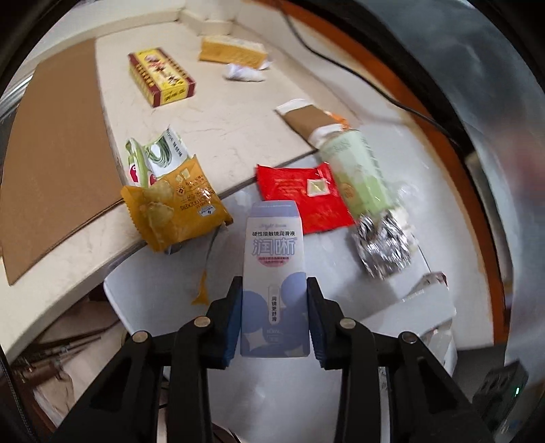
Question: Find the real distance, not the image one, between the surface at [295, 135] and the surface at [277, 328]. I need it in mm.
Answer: Roughly 262 millimeters in a straight line.

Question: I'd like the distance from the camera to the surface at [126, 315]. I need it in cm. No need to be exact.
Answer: 13 centimeters.

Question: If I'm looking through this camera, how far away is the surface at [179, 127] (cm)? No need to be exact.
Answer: Depth: 20 centimeters.

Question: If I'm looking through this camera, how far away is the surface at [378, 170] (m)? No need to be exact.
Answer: Roughly 0.23 meters from the viewpoint.

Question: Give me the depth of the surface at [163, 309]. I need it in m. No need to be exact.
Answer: Looks like 0.14 meters.

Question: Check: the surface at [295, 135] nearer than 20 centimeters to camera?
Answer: no

